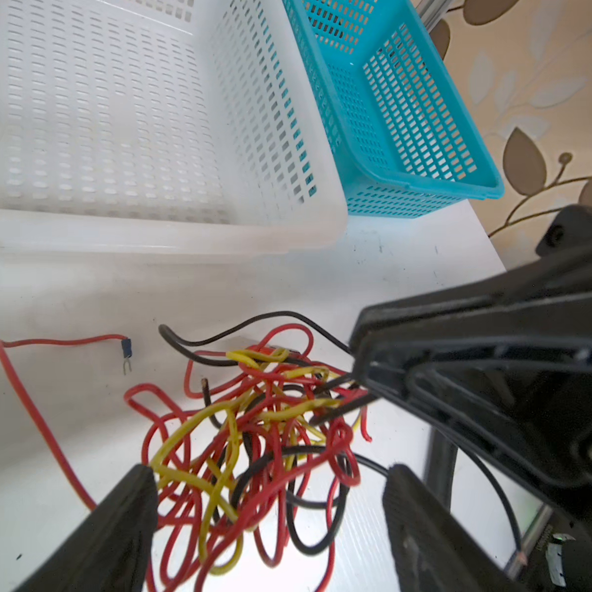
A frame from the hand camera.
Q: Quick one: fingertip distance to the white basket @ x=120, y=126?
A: ~30.9 cm
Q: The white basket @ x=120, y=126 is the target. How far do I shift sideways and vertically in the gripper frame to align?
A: left: 13.2 cm, up: 8.2 cm
